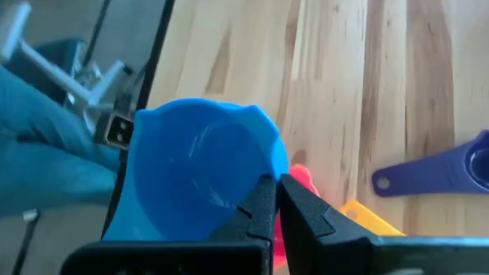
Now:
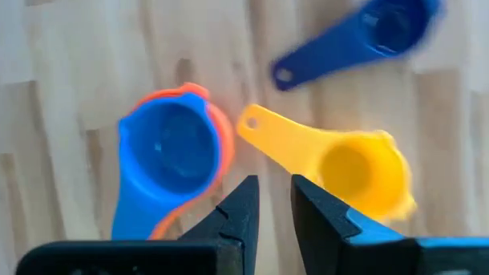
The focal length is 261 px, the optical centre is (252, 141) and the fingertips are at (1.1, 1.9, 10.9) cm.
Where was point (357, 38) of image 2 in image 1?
[459, 169]
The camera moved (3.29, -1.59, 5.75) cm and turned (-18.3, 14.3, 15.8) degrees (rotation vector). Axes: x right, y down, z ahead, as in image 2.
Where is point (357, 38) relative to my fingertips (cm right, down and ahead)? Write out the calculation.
Match in image 1: (459, 169)
Lens distortion: small
Without the rotation = (459, 169) rotated by (18.3, -14.3, -15.8) degrees = (365, 43)
Disparity in x = 365 - 357 = 8 px, too small to triangulate
Estimated depth ≈ 19.9 cm
Right of the camera = (x - centre x) · depth / focal length = (357 - 252) · 19.9 / 261 = 8.0 cm
Down from the camera = (y - centre y) · depth / focal length = (38 - 141) · 19.9 / 261 = -7.9 cm
From the fingertips = (right, down, depth) - fingertips = (8.0, -7.9, 19.9) - (1.1, 1.9, 10.9) = (6.9, -9.8, 9.0) cm
Between the fingers? no
